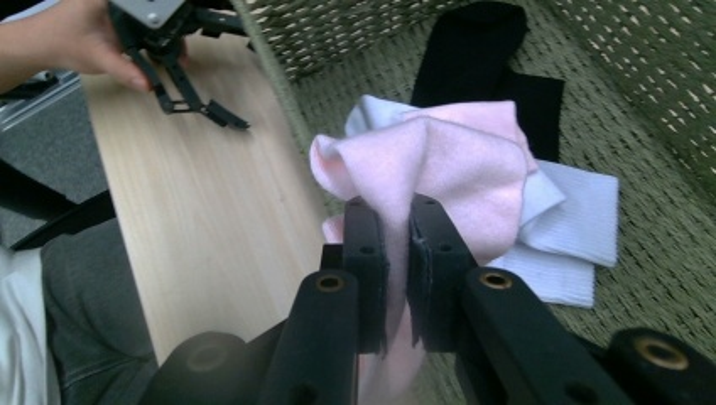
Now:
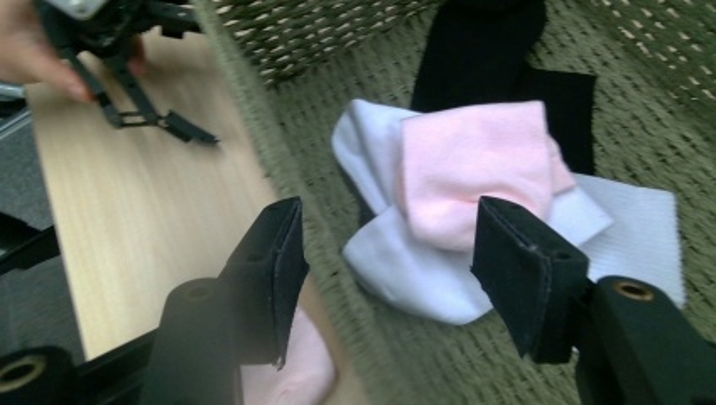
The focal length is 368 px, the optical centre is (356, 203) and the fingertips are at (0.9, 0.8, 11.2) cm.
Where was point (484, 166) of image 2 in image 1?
[465, 153]
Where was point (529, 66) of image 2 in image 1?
[511, 70]
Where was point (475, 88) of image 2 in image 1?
[463, 88]
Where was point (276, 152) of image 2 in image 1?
[305, 136]
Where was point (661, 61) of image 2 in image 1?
[618, 70]
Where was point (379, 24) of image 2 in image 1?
[386, 30]
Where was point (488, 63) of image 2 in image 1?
[475, 67]
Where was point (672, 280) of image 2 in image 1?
[609, 245]
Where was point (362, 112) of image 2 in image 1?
[370, 105]
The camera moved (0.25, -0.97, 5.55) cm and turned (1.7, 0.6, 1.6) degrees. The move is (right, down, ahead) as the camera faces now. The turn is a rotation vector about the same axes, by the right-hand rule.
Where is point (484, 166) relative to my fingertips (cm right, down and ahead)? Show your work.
Same point in image 1: (465, 153)
Lens distortion: small
Without the rotation = (465, 153) rotated by (-1.7, -0.6, -1.6) degrees = (459, 161)
Disparity in x = 459 - 484 = -25 px
Pixels from centre = 459 - 356 = 103 px
Depth = (focal length * move right - pixels from centre * move ahead) / disparity = (368 * 0.25 - 103 * 5.55) / (-25) = (92 - 571.65) / (-25) = -479.65 / (-25) = 19.2 cm
Right of the camera = (x - centre x) * depth / focal length = (484 - 356) * 19.2 / 368 = 6.7 cm
Down from the camera = (y - centre y) * depth / focal length = (166 - 203) * 19.2 / 368 = -1.9 cm
Offset = (right, down, depth) - fingertips = (6.7, -1.9, 19.2) - (0.9, 0.8, 11.2) = (5.8, -2.7, 8.0) cm
Between the fingers? no
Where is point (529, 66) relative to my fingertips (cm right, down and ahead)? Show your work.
Same point in image 1: (511, 70)
Lens distortion: small
Without the rotation = (511, 70) rotated by (-1.7, -0.6, -1.6) degrees = (501, 79)
Disparity in x = 501 - 529 = -28 px
Pixels from centre = 501 - 356 = 145 px
Depth = (focal length * move right - pixels from centre * move ahead) / disparity = (368 * 0.25 - 145 * 5.55) / (-28) = (92 - 804.75) / (-28) = -712.75 / (-28) = 25.5 cm
Right of the camera ~ 12.1 cm
Down from the camera ~ -9.6 cm
Offset = (right, down, depth) - fingertips = (12.1, -9.6, 25.5) - (0.9, 0.8, 11.2) = (11.2, -10.4, 14.3) cm
Between the fingers? no
